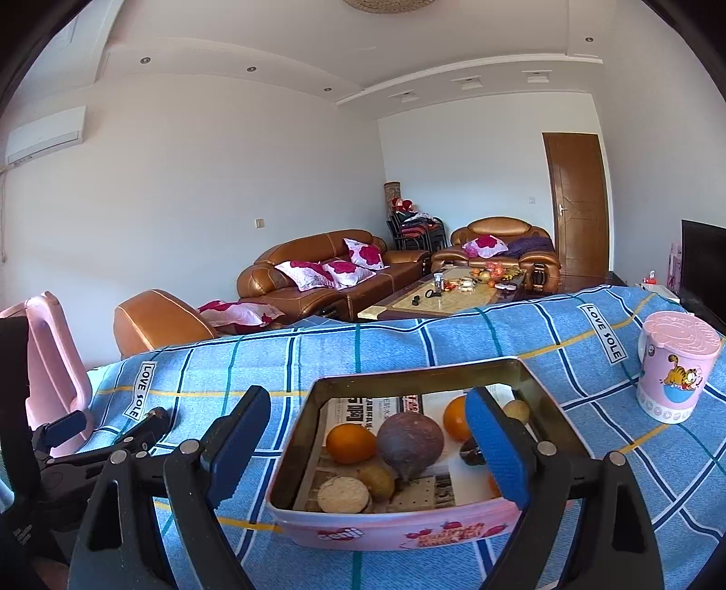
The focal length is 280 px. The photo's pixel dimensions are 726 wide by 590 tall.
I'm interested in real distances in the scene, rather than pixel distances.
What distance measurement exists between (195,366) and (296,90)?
148.60 inches

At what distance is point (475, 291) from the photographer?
163.1cm

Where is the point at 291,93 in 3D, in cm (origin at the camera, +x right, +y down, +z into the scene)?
(-93.3, -272.9, 258.4)

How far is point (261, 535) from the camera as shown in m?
0.139

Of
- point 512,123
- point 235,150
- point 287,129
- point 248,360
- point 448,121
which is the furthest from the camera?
point 448,121

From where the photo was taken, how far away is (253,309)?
140.2 cm

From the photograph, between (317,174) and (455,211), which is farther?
(455,211)

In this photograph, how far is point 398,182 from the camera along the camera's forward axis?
4249mm

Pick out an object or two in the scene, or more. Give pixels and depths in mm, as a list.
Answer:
- pink tin (408,533): 117 mm
- big purple-brown fruit (410,440): 173 mm

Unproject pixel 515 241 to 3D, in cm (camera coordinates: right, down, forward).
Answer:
(185.9, -88.8, 304.2)

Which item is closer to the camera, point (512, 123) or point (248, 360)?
point (248, 360)

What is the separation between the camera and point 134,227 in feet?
5.060

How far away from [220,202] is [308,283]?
46.44 inches

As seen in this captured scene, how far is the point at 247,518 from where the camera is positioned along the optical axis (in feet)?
0.503

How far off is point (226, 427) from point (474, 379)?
232 millimetres

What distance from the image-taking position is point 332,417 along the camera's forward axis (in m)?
0.257

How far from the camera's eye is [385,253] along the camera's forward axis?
353.9 centimetres

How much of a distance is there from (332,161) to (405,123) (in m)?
1.657
